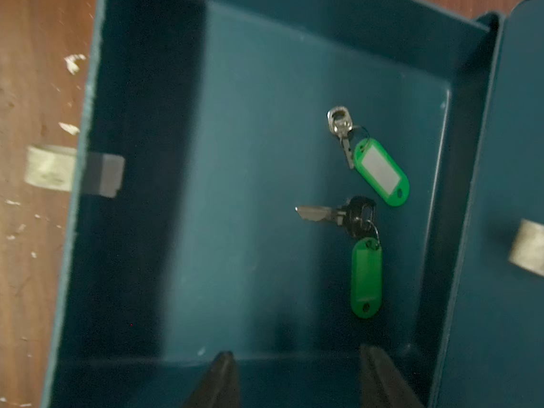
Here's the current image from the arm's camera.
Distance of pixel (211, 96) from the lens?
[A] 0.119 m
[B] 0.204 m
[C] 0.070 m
B
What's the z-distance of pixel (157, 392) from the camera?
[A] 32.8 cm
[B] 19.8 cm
B
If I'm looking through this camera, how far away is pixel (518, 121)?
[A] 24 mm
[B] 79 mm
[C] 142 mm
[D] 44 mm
C
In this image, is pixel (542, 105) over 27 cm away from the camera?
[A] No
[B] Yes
A
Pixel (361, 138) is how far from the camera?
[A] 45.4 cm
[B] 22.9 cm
B
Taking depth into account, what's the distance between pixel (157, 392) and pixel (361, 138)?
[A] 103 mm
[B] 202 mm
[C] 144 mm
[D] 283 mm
B
